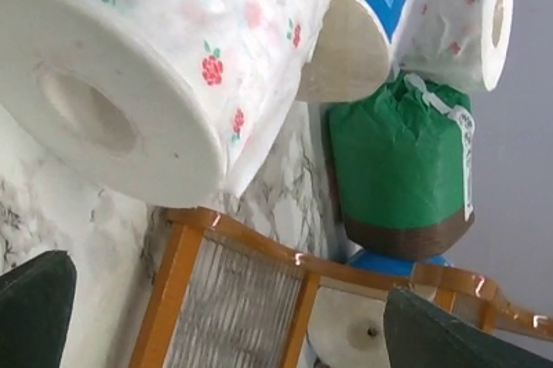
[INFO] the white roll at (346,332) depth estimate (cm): 47.0
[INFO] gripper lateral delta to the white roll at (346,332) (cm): right: 9.5
